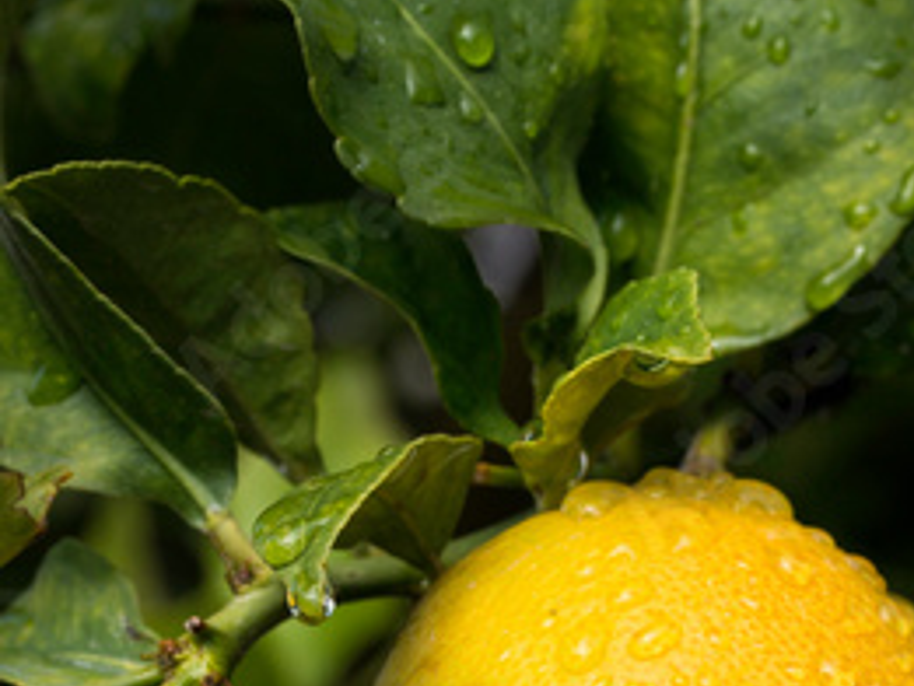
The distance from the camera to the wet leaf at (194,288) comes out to 31 cm.
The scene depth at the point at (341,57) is 30 cm.
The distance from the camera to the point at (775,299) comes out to 32 cm.
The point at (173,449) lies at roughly 31 cm from the camera.
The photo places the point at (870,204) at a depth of 32 cm.
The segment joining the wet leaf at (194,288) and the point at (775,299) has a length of 7 cm.
